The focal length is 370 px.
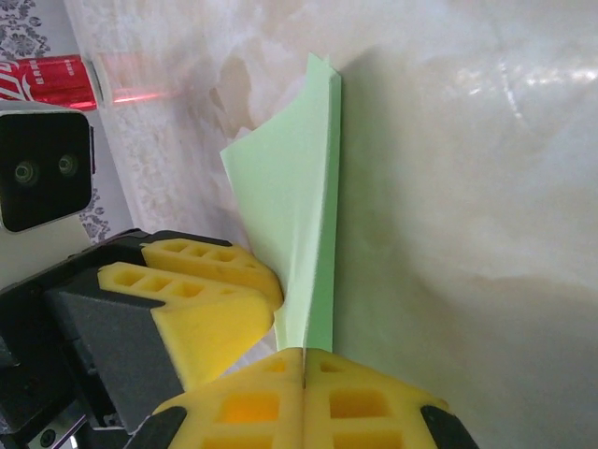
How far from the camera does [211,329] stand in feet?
0.399

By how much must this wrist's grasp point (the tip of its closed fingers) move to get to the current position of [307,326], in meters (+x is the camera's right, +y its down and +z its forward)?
(0.002, -0.004, 0.024)

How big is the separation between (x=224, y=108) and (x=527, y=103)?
0.375 ft

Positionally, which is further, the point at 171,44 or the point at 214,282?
the point at 171,44

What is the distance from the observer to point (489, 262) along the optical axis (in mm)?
65

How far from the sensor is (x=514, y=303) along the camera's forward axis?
6.3 centimetres

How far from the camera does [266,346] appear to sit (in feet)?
0.626

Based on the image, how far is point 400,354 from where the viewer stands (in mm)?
95

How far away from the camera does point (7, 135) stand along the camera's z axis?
0.397ft

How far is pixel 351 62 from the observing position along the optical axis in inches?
3.08

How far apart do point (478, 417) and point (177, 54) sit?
0.593ft

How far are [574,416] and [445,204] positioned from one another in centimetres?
4.1

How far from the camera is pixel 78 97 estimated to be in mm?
442

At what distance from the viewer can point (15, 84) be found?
40.4cm

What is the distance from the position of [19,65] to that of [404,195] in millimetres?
504

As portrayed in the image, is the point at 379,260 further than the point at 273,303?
No

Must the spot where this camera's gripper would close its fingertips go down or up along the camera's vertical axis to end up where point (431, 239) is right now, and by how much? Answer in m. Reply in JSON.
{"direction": "up", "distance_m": 0.033}

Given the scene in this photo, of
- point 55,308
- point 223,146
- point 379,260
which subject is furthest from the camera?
point 223,146

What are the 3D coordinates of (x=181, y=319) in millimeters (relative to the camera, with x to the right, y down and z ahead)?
(-37, 29, 115)

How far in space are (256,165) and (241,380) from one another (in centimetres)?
7.9

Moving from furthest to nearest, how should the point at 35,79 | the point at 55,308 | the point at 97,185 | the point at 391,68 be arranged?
the point at 97,185 > the point at 35,79 > the point at 55,308 > the point at 391,68

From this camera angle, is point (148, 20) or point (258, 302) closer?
point (258, 302)

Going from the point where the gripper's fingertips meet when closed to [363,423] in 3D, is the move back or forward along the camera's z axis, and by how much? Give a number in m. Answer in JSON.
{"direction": "back", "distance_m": 0.034}

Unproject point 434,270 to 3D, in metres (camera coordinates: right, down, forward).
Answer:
(0.028, 0.009, 0.076)

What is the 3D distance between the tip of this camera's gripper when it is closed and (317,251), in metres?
0.032

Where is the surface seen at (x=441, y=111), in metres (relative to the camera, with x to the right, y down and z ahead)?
(0.025, -0.020, 0.064)

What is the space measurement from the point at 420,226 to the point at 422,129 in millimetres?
20
